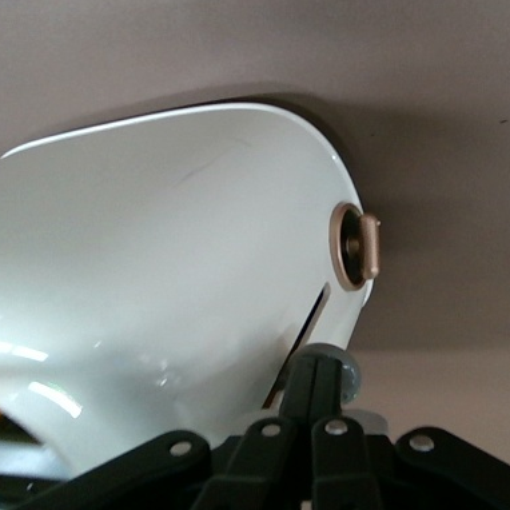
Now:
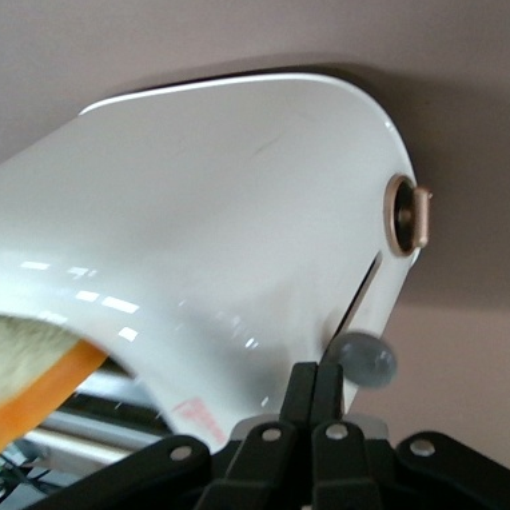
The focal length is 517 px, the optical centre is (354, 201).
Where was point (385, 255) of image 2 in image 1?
[333, 287]
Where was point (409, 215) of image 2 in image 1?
[357, 245]
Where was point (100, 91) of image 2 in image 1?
[24, 135]
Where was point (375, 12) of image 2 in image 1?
[315, 42]
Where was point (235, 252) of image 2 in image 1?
[160, 287]
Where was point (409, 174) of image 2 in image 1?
[355, 202]
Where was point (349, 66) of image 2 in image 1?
[289, 96]
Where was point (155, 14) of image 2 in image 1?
[83, 49]
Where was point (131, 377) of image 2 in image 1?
[36, 446]
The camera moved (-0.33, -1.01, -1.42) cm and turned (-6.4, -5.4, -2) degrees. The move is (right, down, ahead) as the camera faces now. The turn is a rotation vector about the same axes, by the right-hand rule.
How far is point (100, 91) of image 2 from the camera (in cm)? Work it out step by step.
Same point in image 1: (24, 135)
Lens distortion: small
Without the rotation = (24, 135) rotated by (6.4, 5.4, 2) degrees = (86, 70)
Disparity in y = 70 − 91 = -21 px
Pixels from centre = 70 − 201 = -131 px
Depth = (focal length × move down − pixels from centre × move ahead) / disparity = (517 × (-1.01) − (-131) × (-1.42)) / (-21) = (-522.17 − 186.02) / (-21) = -708.19 / (-21) = 33.7 cm
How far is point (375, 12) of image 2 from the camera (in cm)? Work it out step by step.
Same point in image 1: (315, 42)
Lens distortion: small
Without the rotation = (315, 42) rotated by (6.4, 5.4, 2) degrees = (370, -24)
Disparity in y = -24 − 12 = -36 px
Pixels from centre = -24 − 201 = -225 px
Depth = (focal length × move down − pixels from centre × move ahead) / disparity = (517 × (-1.01) − (-225) × (-1.42)) / (-36) = (-522.17 − 319.5) / (-36) = -841.67 / (-36) = 23.4 cm
